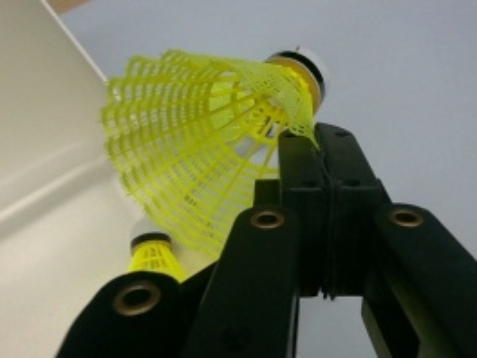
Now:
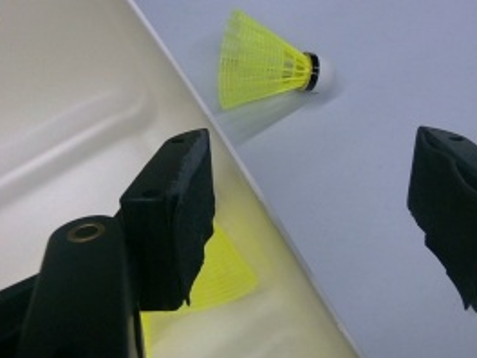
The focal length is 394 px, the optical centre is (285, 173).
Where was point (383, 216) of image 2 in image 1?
hidden
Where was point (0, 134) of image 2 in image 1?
out of view
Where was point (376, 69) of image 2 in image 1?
[327, 111]
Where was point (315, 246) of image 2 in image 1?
hidden
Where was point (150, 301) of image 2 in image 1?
on the gripper
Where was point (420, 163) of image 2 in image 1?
on the gripper
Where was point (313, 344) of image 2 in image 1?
out of view
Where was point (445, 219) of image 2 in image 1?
on the gripper
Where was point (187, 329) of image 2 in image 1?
out of view
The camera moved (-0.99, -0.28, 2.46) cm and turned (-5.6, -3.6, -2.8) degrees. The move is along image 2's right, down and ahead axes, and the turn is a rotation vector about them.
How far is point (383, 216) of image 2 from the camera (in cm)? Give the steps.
In image 1: hidden, so can't triangulate
Depth by eye ≈ 27.7 cm
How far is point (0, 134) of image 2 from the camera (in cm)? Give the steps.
In image 1: out of view, so can't triangulate
Depth by eye ≈ 26.0 cm
